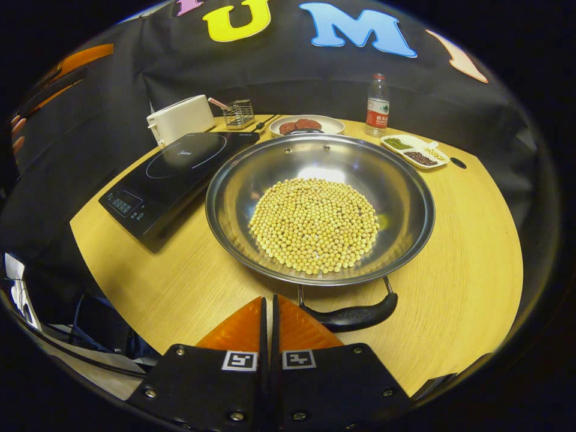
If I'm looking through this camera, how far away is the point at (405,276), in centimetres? Approximately 18.7 centimetres.
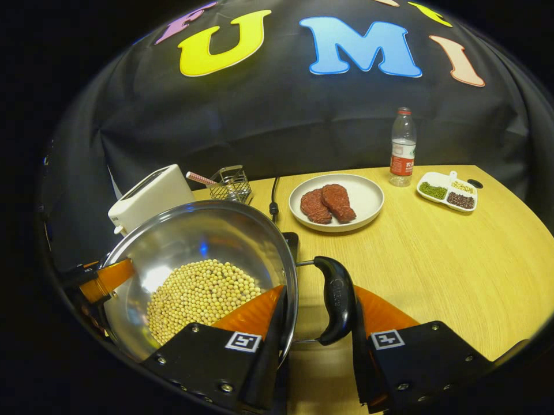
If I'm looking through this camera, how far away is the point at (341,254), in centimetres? Approximately 28.2 centimetres.
